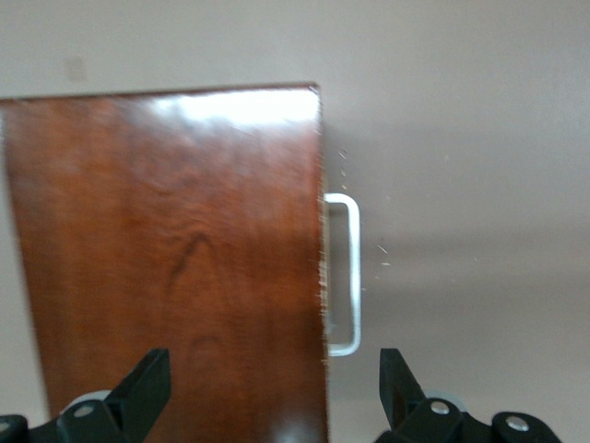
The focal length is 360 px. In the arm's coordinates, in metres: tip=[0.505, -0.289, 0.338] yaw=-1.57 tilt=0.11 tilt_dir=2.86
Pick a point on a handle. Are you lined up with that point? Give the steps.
Handle: pixel (341, 350)
Where the gripper would land: (290, 268)
Offset right in the image ~ 0.060 m
Offset up in the image ~ -0.194 m
Image right, in the arm's axes = (cos(yaw), sin(yaw)) = (cos(-1.57), sin(-1.57)) = (0.001, -1.000)
Image up, in the arm's axes = (-sin(yaw), cos(yaw)) = (1.000, 0.001)
Move = offset right * image right + offset up * image up = 0.060 * (0.001, -1.000) + (-0.194) * (1.000, 0.001) = (-0.194, -0.060) m
Goal = tip + move = (0.505, -0.289) + (-0.194, -0.060) = (0.311, -0.349) m
Length of the move = sqrt((-0.194)**2 + (-0.060)**2) = 0.203 m
Lined up (within 0.02 m)? 0.203 >= 0.02, so no
